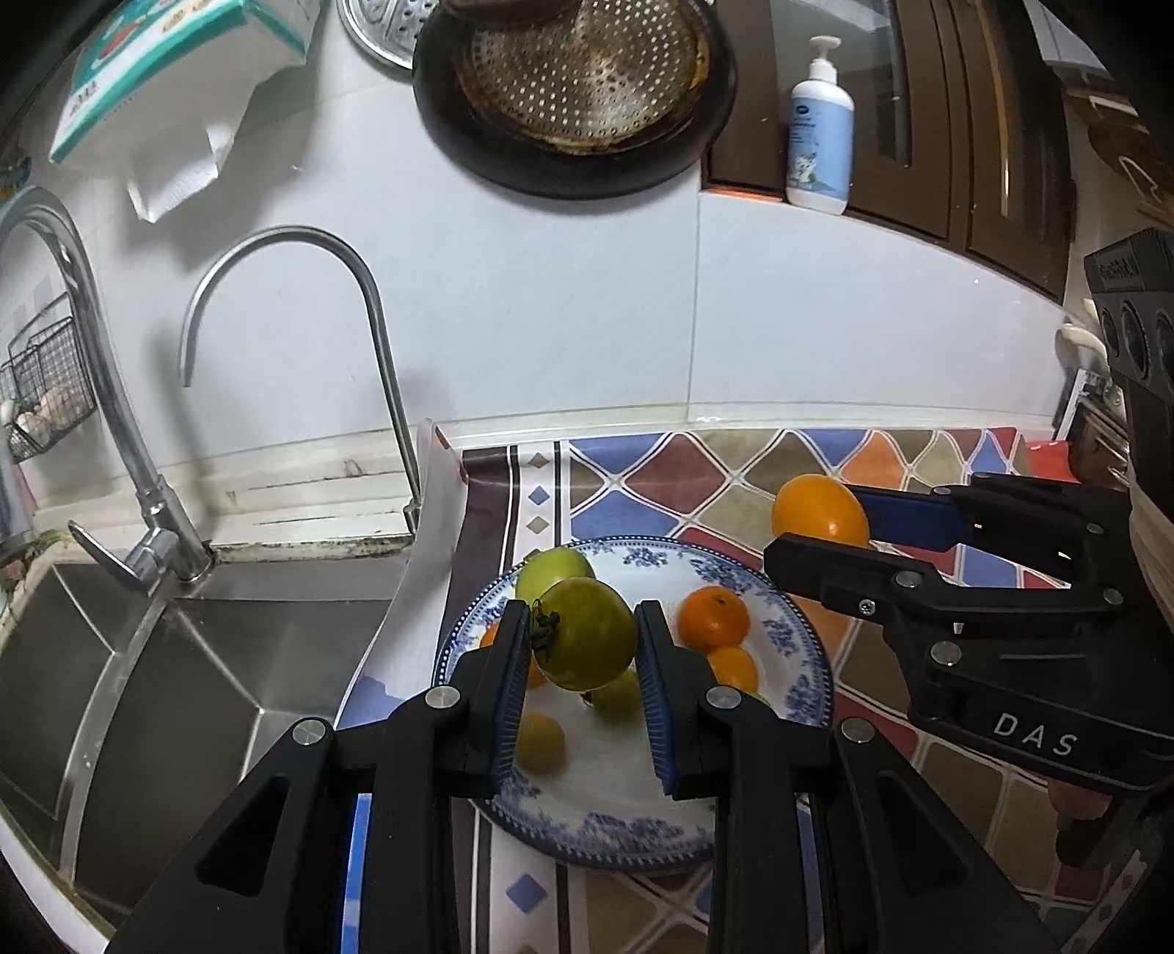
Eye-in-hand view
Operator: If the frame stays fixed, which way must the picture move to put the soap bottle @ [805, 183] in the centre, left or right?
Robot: left
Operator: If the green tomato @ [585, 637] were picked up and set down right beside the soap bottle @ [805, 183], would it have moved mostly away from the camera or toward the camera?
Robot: away from the camera
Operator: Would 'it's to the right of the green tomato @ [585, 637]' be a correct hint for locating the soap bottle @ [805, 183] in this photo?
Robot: yes
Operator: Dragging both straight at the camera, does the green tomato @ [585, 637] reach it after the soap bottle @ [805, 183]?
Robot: no
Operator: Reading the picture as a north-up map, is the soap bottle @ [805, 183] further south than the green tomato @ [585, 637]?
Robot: no
